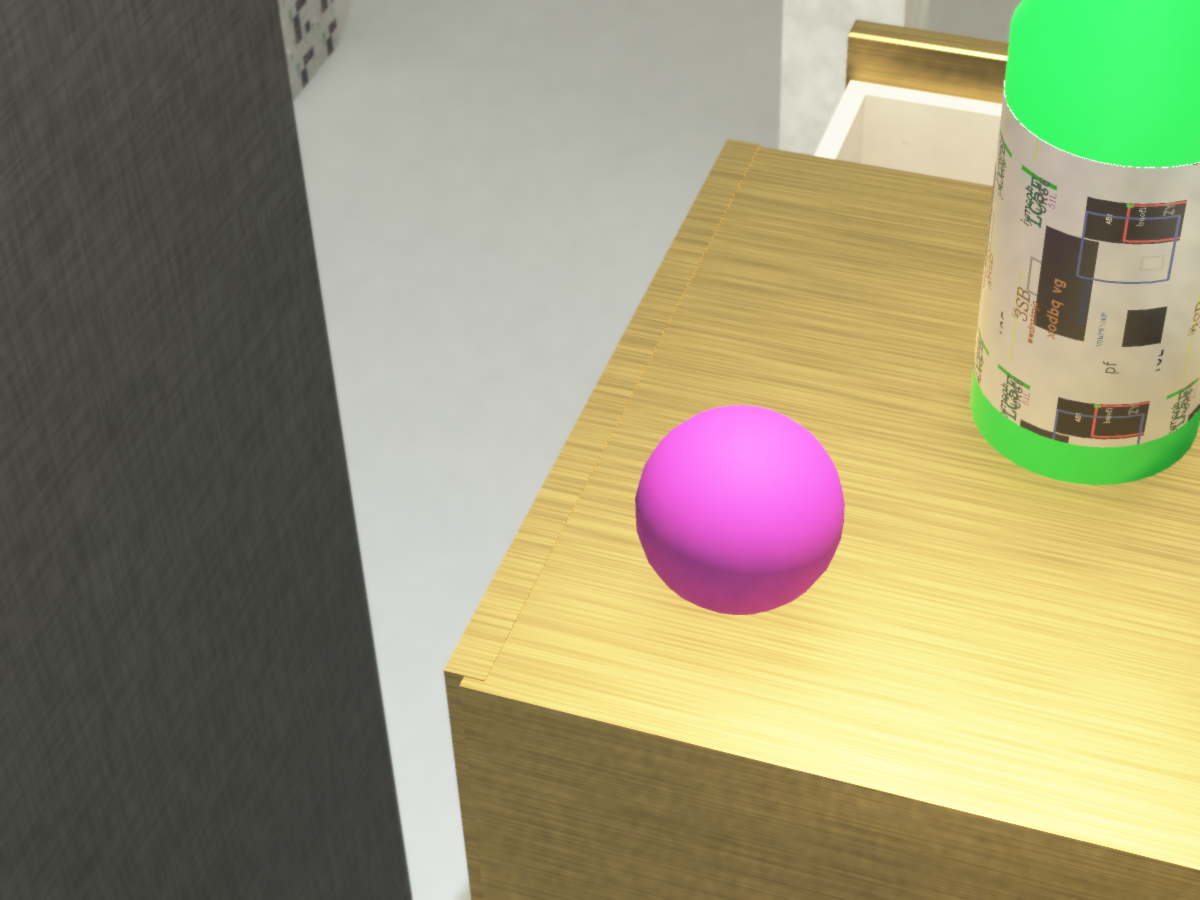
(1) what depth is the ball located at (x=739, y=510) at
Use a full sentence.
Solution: The distance from the camera to the ball located at (x=739, y=510) is 56 centimetres.
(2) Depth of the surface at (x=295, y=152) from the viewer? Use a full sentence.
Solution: The estimated depth of the surface at (x=295, y=152) from the camera is 137 centimetres.
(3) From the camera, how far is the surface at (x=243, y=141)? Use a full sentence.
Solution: From where the picture was taken, the surface at (x=243, y=141) is about 129 centimetres away.
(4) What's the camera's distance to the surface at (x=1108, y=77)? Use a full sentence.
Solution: The distance between the lens and the surface at (x=1108, y=77) is 55 centimetres.
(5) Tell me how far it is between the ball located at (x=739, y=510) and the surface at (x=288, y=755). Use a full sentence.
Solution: A straight line from the ball located at (x=739, y=510) to the surface at (x=288, y=755) would be 105 centimetres long.
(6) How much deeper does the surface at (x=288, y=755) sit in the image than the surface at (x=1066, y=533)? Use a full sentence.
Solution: The additional distance from the camera to the surface at (x=288, y=755), beyond the surface at (x=1066, y=533), is 94 centimetres.
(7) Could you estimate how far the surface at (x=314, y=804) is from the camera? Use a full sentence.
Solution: Along the camera's viewing axis, the surface at (x=314, y=804) is 163 centimetres out.
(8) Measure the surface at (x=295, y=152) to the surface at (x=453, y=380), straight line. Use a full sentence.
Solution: Taking depth into account, the surface at (x=295, y=152) and the surface at (x=453, y=380) are 124 centimetres apart.
